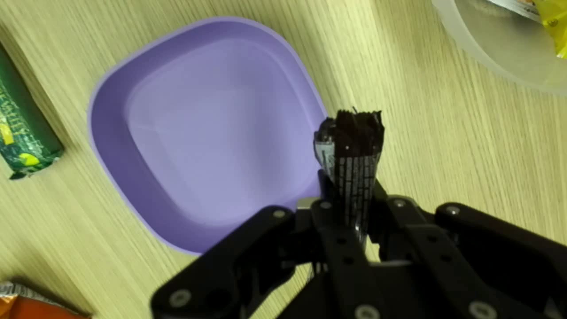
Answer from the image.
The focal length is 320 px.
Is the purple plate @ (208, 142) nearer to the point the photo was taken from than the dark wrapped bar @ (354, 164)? no
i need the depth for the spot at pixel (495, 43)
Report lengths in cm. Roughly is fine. 24 cm
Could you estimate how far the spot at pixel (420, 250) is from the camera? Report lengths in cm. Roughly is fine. 9 cm
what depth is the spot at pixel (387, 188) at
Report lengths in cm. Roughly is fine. 31 cm
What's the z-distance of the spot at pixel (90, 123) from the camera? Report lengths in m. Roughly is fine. 0.25 m
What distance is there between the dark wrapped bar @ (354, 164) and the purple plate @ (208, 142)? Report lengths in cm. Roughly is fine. 18 cm
